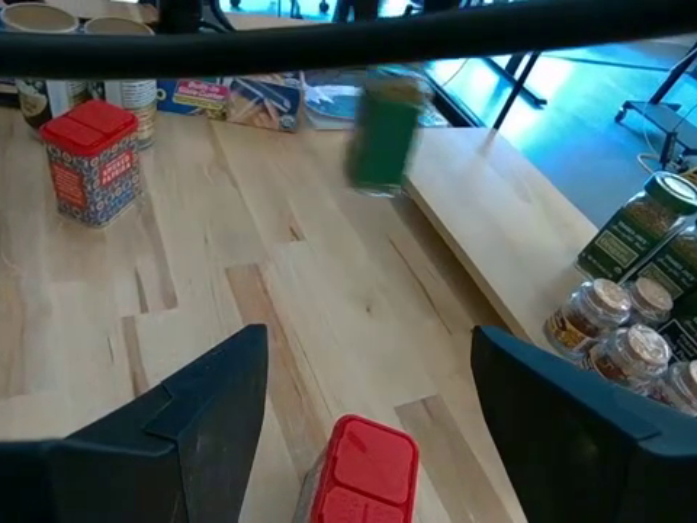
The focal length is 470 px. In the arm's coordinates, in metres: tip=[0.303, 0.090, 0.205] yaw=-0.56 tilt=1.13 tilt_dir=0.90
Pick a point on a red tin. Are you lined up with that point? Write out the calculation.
Red tin: at (366, 468)
Where the gripper would land if lowered straight down: below the image
Offset right in the image ≈ 0.042 m
Offset up in the image ≈ 0.026 m
Image right, in the arm's axes = (cos(yaw), sin(yaw)) = (cos(-0.56), sin(-0.56)) = (0.847, -0.531)
Image up, in the arm's axes = (-sin(yaw), cos(yaw)) = (0.531, 0.847)
Move = offset right · image right + offset up · image up = 0.042 · (0.847, -0.531) + 0.026 · (0.531, 0.847) = (0.049, 0.000) m
Target = tip + move = (0.303, 0.090) + (0.049, 0.000) = (0.352, 0.090) m
Length of the move = √(0.049² + 0.000²) = 0.049 m
Lined up (within 0.02 m)? 0.049 ≥ 0.02, so no
